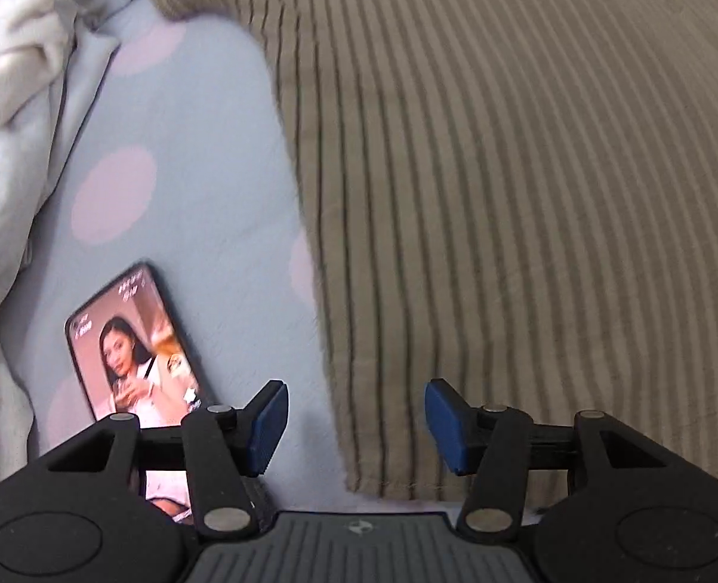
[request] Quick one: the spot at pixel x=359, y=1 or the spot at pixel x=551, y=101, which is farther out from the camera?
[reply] The spot at pixel x=359, y=1.
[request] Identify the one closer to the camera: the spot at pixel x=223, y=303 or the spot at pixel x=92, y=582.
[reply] The spot at pixel x=92, y=582.
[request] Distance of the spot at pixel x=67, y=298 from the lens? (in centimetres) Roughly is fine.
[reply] Approximately 23 cm.
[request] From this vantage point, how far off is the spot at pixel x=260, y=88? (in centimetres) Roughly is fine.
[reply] Approximately 25 cm.
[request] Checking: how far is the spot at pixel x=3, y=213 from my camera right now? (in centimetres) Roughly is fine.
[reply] Approximately 20 cm.
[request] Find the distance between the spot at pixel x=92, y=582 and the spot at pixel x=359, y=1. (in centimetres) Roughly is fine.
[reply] Approximately 33 cm.
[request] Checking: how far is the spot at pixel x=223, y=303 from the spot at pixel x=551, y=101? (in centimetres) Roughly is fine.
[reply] Approximately 21 cm.
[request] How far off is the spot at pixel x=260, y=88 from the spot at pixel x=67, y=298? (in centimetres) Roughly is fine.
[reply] Approximately 18 cm.
